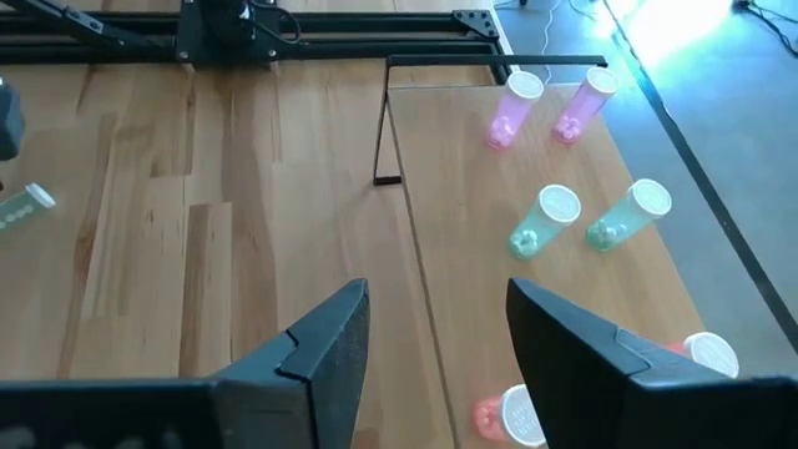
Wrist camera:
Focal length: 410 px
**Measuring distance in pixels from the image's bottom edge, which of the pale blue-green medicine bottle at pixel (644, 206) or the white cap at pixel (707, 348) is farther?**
the pale blue-green medicine bottle

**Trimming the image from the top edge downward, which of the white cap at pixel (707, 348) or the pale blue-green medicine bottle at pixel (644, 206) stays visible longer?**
the white cap

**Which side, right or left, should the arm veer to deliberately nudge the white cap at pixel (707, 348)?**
right

